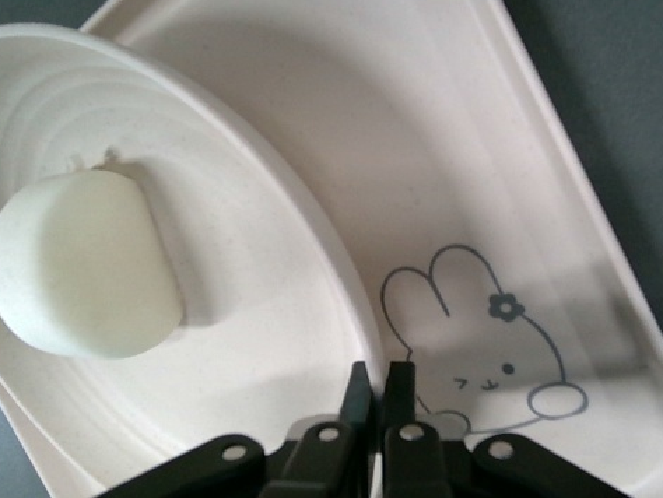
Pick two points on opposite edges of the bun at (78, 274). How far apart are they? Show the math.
Actual span ≈ 5.5 cm
Endpoints: (43, 181), (110, 359)
Span in the image = √((110 − 43)² + (359 − 181)²) = 190 px
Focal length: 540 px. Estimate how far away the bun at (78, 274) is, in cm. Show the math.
Depth = focal length × actual span ÷ span in the image = 540 × 5.5 ÷ 190 = 15.6 cm
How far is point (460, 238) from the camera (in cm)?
15.9
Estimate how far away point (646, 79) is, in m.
0.133
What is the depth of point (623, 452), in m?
0.156
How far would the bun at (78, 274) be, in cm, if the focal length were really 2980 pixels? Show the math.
Depth = focal length × actual span ÷ span in the image = 2980 × 5.5 ÷ 190 = 86.3 cm
